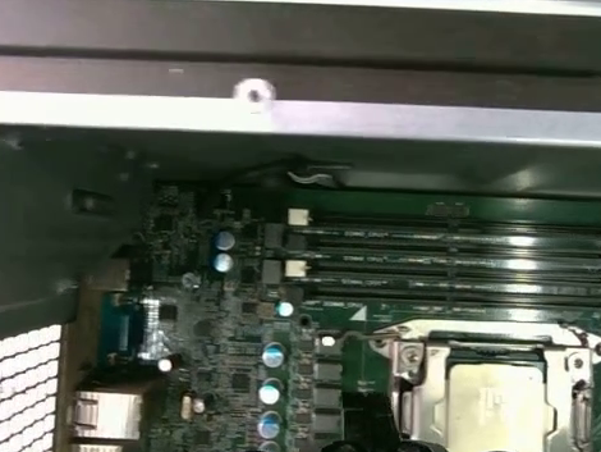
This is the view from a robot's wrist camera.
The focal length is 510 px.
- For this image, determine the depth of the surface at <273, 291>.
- It's roughly 21.7 centimetres from the lens.
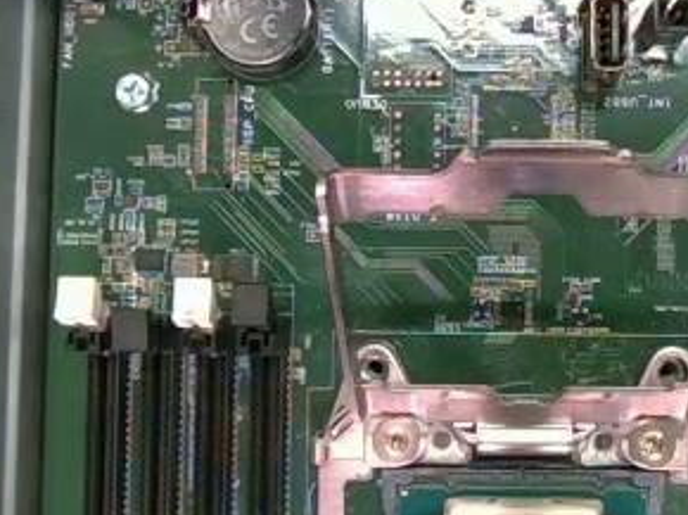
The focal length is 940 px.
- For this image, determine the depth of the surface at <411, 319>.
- It's roughly 17.7 centimetres from the lens.
